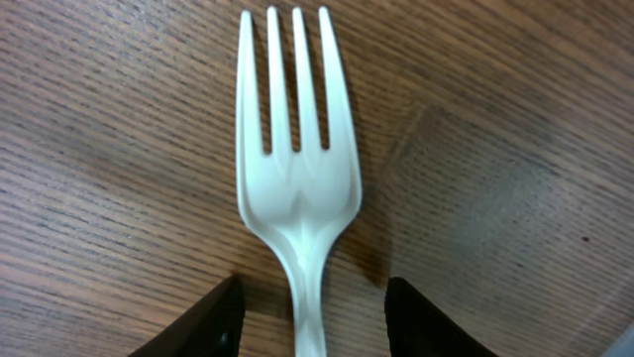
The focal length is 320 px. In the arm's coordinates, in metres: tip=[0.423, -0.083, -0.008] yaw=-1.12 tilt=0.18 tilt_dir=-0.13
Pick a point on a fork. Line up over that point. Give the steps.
Fork: at (298, 189)
Where the gripper would land: (314, 293)
Offset right in the image ≈ -0.004 m
Offset up in the image ≈ 0.033 m
Image right, in the arm's axes = (cos(yaw), sin(yaw)) = (cos(-1.12), sin(-1.12)) = (0.436, -0.900)
Image up, in the arm's axes = (-sin(yaw), cos(yaw)) = (0.900, 0.436)
Move = offset right × image right + offset up × image up = -0.004 × (0.436, -0.900) + 0.033 × (0.900, 0.436) = (0.028, 0.018) m
Target = tip + move = (0.423, -0.083) + (0.028, 0.018) = (0.451, -0.065) m
Length of the move = √(0.028² + 0.018²) = 0.033 m
Lined up before the move (within 0.02 m)? 0.033 ≥ 0.02, so no
